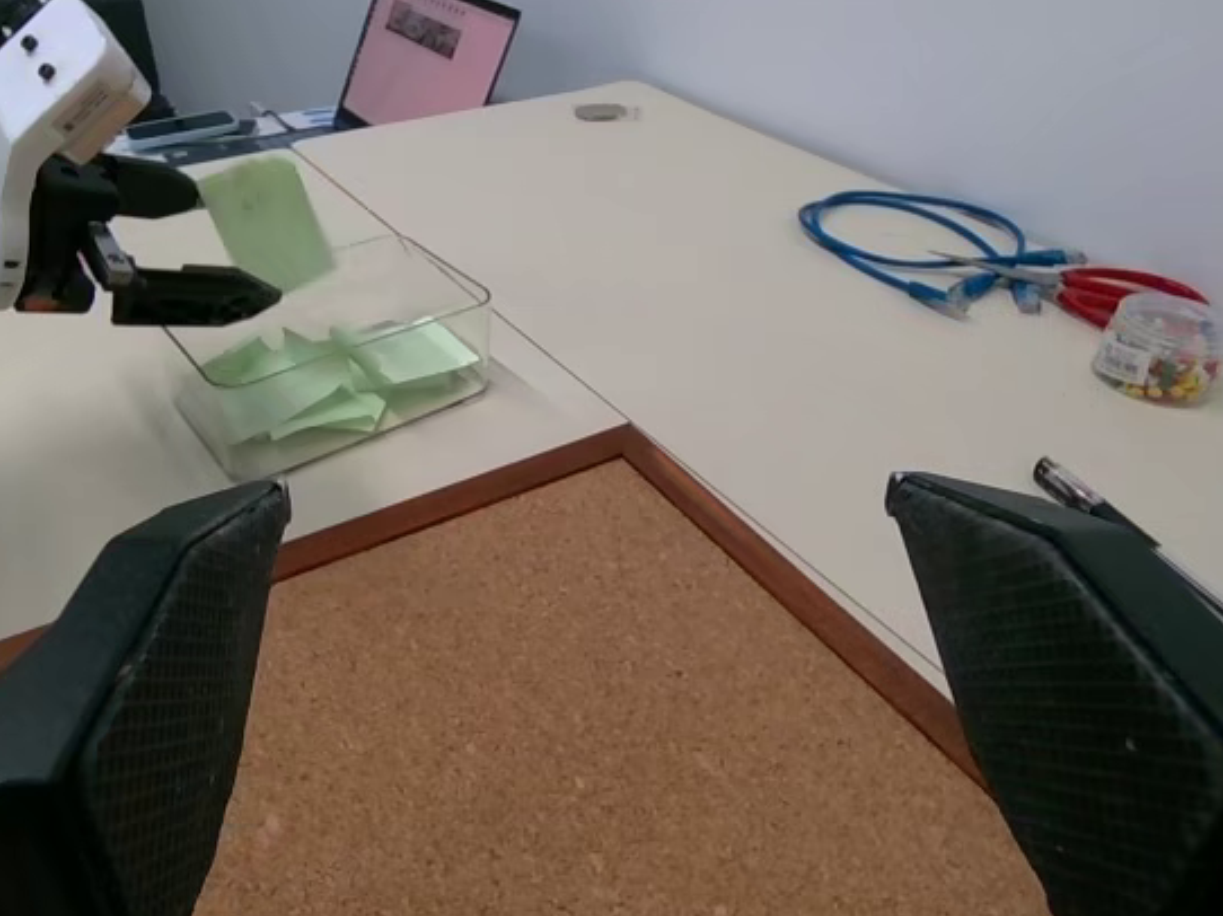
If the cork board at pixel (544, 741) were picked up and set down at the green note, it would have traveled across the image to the left.
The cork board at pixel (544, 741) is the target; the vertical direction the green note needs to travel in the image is down.
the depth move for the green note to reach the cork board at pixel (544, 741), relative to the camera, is closer
